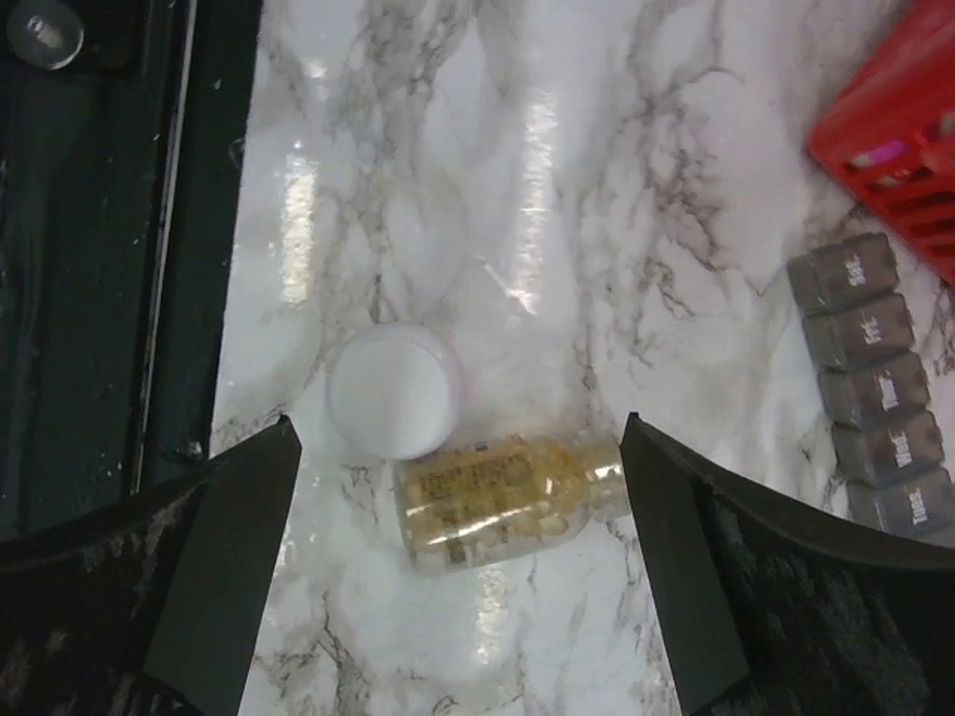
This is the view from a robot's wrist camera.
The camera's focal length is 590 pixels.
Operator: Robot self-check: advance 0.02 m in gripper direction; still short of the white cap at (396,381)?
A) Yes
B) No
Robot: A)
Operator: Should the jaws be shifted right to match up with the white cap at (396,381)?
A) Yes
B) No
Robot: B)
